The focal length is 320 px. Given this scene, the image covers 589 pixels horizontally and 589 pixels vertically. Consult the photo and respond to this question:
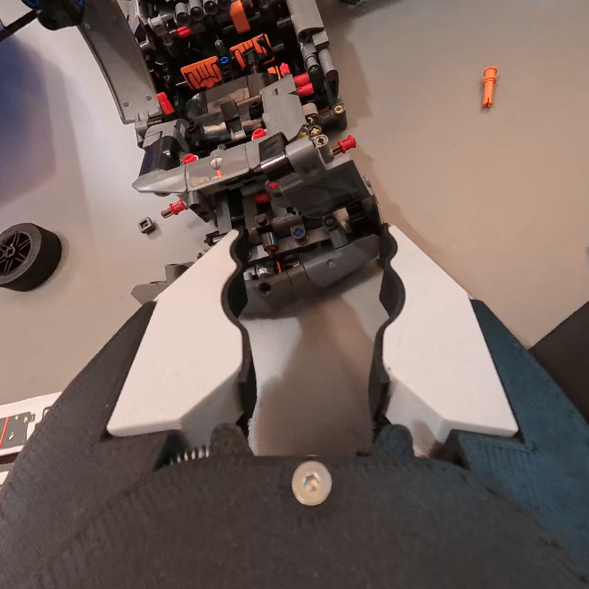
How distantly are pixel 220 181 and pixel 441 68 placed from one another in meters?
0.17

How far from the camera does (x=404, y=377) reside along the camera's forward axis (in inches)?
2.76

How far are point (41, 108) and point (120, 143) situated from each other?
0.345 feet

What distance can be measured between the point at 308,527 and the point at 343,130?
0.20 m

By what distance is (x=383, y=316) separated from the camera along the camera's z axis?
6.11 inches

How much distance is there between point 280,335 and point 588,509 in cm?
12.8

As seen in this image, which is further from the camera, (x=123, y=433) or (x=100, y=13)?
(x=100, y=13)

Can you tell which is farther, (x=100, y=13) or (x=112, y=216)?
(x=112, y=216)

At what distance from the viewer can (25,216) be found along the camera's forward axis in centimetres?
23.8

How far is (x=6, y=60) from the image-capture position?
30.7 centimetres

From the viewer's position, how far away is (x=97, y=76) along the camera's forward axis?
10.42 inches

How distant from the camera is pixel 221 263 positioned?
10.7 cm

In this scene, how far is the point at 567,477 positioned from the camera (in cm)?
5.4

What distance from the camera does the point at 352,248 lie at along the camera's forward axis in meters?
0.14

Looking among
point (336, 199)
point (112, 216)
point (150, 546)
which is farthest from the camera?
point (112, 216)

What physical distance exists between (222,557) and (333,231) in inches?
4.74

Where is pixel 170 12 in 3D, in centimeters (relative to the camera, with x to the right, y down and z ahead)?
(-6.9, -16.0, 16.9)

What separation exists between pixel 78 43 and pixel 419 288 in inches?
15.06

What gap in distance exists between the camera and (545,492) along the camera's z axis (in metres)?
0.05

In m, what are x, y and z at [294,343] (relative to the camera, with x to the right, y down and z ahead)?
(0.001, 0.023, 0.164)

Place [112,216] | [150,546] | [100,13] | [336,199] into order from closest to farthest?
[150,546] → [336,199] → [100,13] → [112,216]

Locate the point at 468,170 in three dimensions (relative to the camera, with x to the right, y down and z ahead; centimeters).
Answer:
(9.5, -6.9, 16.1)
